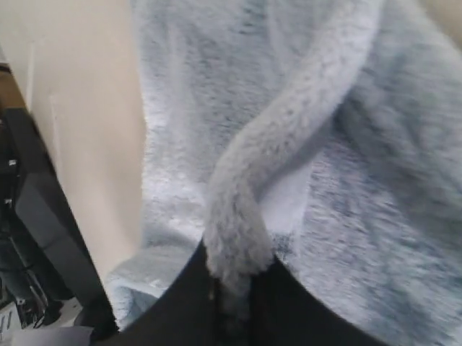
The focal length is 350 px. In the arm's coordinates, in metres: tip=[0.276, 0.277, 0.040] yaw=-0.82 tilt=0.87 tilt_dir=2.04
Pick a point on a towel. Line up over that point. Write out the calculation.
Towel: pixel (355, 196)
Where the gripper would land: (288, 232)
Error right in the image ≈ 0.023 m
Error up in the image ≈ 0.018 m
Image right, in the arm's axes = (cos(yaw), sin(yaw)) = (cos(-0.82), sin(-0.82)) = (0.682, -0.731)
Image up, in the arm's axes = (-sin(yaw), cos(yaw)) = (0.731, 0.682)
Move = error right × image right + error up × image up = 0.023 × (0.682, -0.731) + 0.018 × (0.731, 0.682) = (0.029, -0.005) m
Goal = tip + move = (0.276, 0.277) + (0.029, -0.005) = (0.305, 0.272) m
Distance to move = √(0.029² + (-0.005)²) = 0.029 m
Lined up to begin with (within 0.02 m)? 0.029 ≥ 0.02, so no
